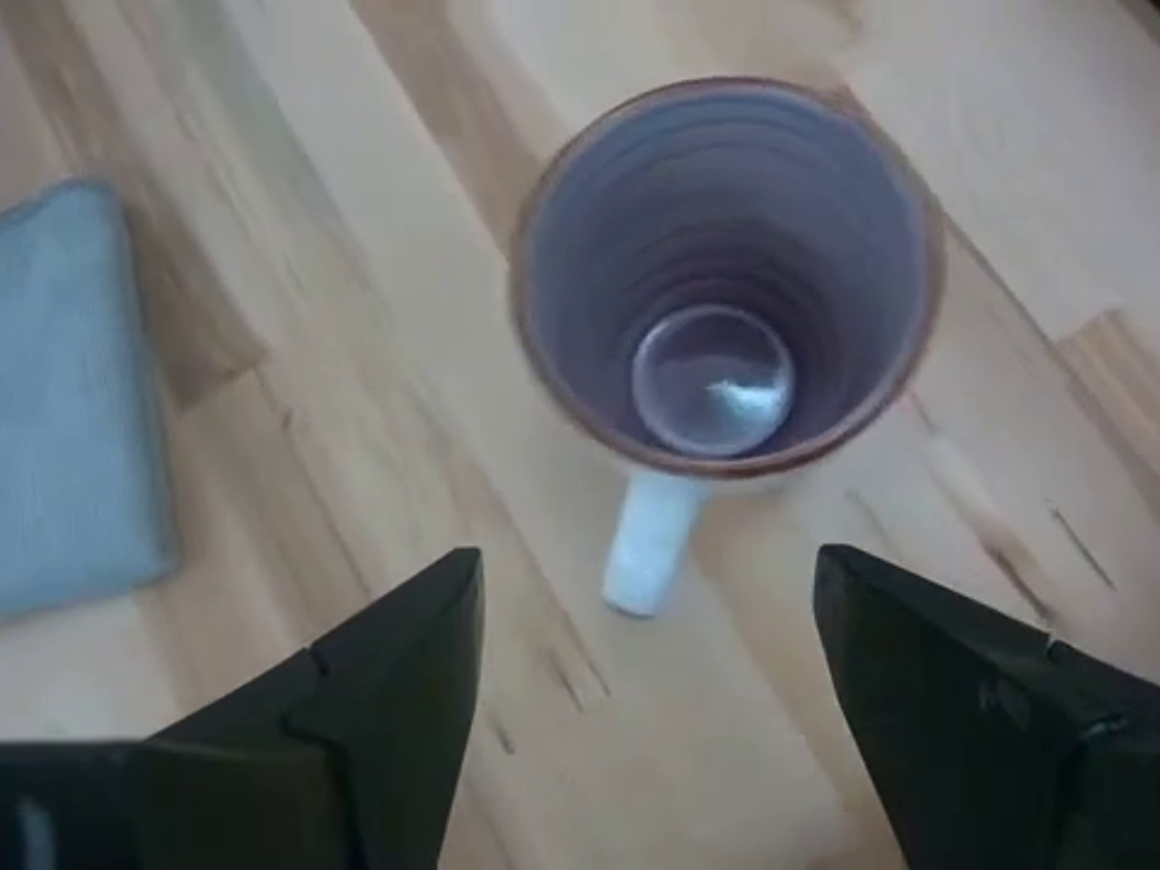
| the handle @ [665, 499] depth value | 166 millimetres |
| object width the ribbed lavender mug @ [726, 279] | 84 millimetres |
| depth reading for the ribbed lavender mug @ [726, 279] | 235 millimetres |
